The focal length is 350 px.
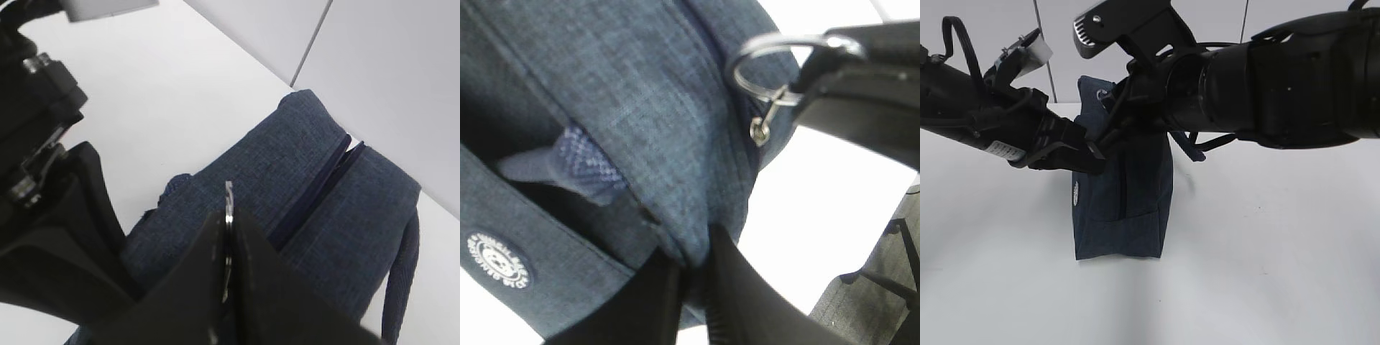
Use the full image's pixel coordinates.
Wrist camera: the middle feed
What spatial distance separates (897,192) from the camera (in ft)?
1.52

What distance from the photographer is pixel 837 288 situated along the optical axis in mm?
1368

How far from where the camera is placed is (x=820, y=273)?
361 millimetres

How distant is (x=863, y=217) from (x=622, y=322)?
41.1 centimetres

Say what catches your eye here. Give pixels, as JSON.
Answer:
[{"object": "lunch bag", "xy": [625, 107]}]

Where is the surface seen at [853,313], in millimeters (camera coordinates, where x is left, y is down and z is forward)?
(-626, 588, 1370)

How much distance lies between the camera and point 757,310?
0.07 metres

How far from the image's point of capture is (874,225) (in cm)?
42.1

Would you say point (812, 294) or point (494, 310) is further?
point (812, 294)

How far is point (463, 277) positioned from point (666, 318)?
0.794 ft

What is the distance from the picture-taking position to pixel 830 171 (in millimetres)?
410

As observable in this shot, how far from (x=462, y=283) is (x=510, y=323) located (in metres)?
0.04

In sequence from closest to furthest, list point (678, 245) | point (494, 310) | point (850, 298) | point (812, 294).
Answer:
point (678, 245), point (494, 310), point (812, 294), point (850, 298)

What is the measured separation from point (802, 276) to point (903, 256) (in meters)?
1.55

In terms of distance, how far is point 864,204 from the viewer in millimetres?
422

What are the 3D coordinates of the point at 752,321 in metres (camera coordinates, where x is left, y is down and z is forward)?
(-0.012, 0.030, 0.066)

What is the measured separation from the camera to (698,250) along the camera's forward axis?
0.313 feet

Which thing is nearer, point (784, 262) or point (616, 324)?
point (616, 324)
